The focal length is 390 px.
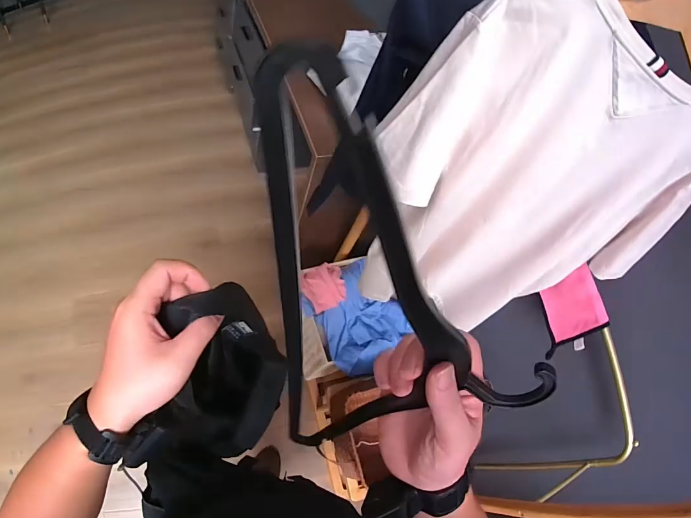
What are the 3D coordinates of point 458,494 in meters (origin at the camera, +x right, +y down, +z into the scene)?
(0.105, 0.192, 0.279)

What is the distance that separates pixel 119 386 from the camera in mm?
243

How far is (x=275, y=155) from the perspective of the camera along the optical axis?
1263 millimetres

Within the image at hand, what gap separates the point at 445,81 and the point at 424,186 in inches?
6.67

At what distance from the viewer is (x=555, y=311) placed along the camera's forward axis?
726mm

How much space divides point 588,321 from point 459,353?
1.908ft

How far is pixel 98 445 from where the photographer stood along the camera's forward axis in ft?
0.744

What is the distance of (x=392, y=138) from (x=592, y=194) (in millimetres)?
305

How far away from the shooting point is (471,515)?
296 mm

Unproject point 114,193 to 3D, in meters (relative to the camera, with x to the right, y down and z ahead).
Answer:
(-0.819, -0.248, 1.223)

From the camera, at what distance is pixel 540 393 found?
0.798ft

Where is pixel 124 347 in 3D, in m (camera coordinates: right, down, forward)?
(-0.160, 0.065, 0.249)

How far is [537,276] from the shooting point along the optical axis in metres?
0.642

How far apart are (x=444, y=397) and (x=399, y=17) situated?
1.375 feet

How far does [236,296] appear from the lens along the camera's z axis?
319mm

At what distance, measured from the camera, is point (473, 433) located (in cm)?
25.4
